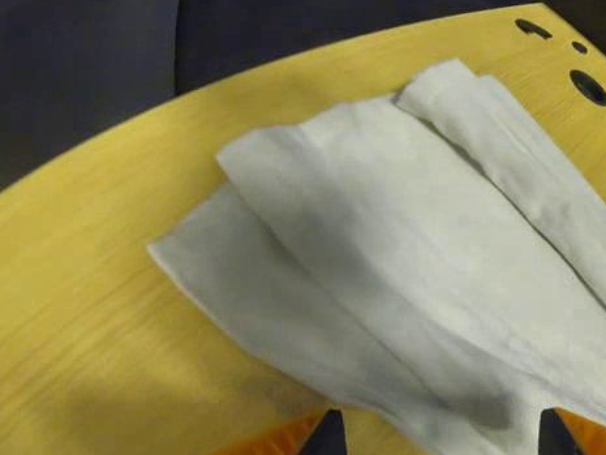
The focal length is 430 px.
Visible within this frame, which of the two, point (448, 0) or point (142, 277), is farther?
point (448, 0)

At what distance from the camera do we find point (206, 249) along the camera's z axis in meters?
0.16

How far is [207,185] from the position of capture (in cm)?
17.2

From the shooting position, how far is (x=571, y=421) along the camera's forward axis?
0.325ft

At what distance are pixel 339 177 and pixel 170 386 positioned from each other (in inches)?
4.77

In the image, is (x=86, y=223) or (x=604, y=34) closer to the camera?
(x=86, y=223)

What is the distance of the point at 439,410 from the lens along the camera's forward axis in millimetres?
142

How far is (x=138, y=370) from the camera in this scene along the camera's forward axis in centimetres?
13.0

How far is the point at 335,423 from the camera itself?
12.4 cm

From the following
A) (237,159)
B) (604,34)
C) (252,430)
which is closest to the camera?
(252,430)

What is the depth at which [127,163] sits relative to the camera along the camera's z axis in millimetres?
168

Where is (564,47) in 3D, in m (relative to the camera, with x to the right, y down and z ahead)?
(0.277, -0.241, 0.363)

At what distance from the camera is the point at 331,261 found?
0.17 m

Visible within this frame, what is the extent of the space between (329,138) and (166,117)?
0.08 meters

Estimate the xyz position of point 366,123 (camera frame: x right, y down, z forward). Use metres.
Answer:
(0.031, -0.061, 0.209)

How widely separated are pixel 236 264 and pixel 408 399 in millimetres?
87

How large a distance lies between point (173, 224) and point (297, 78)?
0.12 m

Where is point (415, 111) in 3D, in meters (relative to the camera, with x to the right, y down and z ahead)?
(0.059, -0.074, 0.218)

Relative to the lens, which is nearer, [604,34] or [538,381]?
[538,381]

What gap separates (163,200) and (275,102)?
0.08m

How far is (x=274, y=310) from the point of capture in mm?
151

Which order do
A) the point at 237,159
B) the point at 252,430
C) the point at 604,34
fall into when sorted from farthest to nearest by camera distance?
1. the point at 604,34
2. the point at 237,159
3. the point at 252,430

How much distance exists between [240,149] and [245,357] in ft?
0.32
